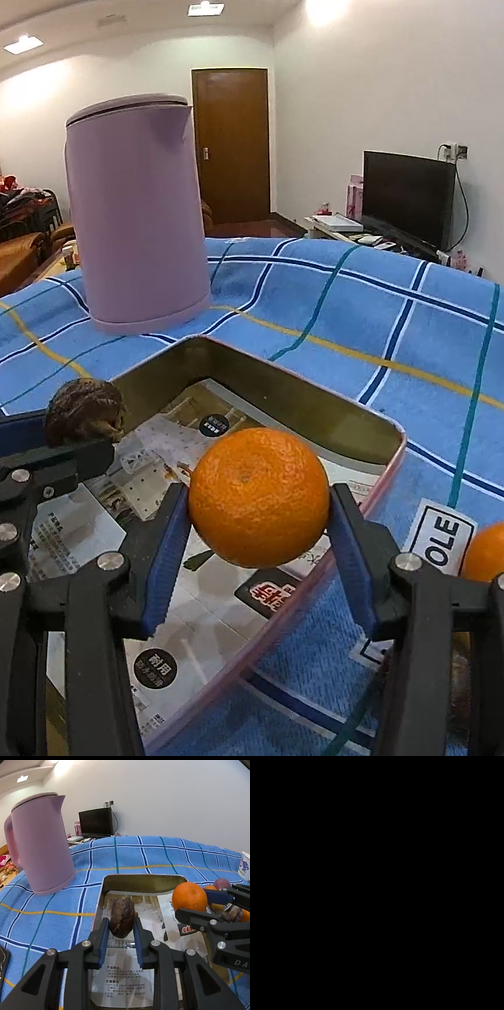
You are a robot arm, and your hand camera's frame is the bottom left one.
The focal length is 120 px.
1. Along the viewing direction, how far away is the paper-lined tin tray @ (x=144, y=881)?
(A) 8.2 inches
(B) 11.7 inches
A
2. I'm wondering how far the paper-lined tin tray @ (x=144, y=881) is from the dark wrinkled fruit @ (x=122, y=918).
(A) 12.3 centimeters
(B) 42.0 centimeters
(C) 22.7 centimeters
A
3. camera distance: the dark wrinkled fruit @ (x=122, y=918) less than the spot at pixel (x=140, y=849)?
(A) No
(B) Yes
B
